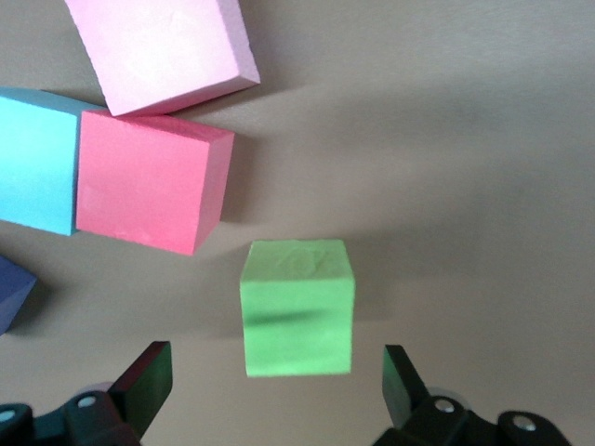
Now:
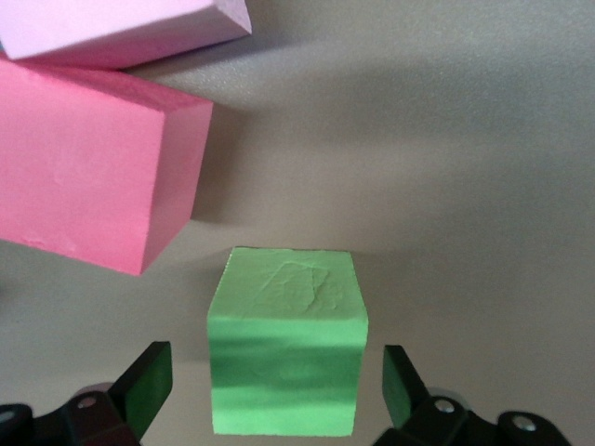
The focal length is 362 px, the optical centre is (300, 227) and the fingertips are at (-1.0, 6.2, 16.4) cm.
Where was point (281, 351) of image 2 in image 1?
[293, 305]
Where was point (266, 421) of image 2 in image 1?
[285, 363]
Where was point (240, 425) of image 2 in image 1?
[266, 367]
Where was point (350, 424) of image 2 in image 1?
[348, 362]
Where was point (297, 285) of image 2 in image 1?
[302, 262]
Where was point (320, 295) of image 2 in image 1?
[320, 267]
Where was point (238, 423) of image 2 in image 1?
[265, 366]
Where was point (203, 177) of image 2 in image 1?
[228, 188]
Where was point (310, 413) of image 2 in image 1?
[318, 354]
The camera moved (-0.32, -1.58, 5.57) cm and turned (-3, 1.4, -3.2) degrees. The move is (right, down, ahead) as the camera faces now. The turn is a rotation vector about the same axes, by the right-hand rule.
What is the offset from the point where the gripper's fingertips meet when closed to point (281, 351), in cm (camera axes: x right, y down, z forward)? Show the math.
In image 1: (293, 305)
Lens distortion: small
Corrected for the turn = (293, 305) rotated by (3, -1.4, 3.2) degrees = (280, 285)
Disparity in y = 285 - 351 = -66 px
Pixels from centre = 285 - 227 = 58 px
Depth = (focal length * move down - pixels from centre * move ahead) / disparity = (362 * (-1.58) - 58 * 5.57) / (-66) = (-571.96 - 323.06) / (-66) = -895.02 / (-66) = 13.6 cm
Right of the camera = (x - centre x) * depth / focal length = (281 - 300) * 13.6 / 362 = -0.7 cm
Down from the camera = (y - centre y) * depth / focal length = (351 - 227) * 13.6 / 362 = 4.7 cm
Offset = (right, down, depth) - fingertips = (-0.7, 4.7, 13.6) - (-1.0, 6.2, 16.4) = (0.3, -1.5, -2.8) cm
Would closing now pinch that exact spot? maybe
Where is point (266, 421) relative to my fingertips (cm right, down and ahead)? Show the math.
In image 1: (285, 363)
Lens distortion: small
Corrected for the turn = (285, 363) rotated by (3, -1.4, 3.2) degrees = (270, 341)
Disparity in y = 341 - 421 = -80 px
Pixels from centre = 341 - 227 = 114 px
Depth = (focal length * move down - pixels from centre * move ahead) / disparity = (362 * (-1.58) - 114 * 5.57) / (-80) = (-571.96 - 634.98) / (-80) = -1206.94 / (-80) = 15.1 cm
Right of the camera = (x - centre x) * depth / focal length = (266 - 300) * 15.1 / 362 = -1.4 cm
Down from the camera = (y - centre y) * depth / focal length = (421 - 227) * 15.1 / 362 = 8.1 cm
Offset = (right, down, depth) - fingertips = (-1.4, 8.1, 15.1) - (-1.0, 6.2, 16.4) = (-0.4, 1.9, -1.3) cm
Would closing now pinch that exact spot? no
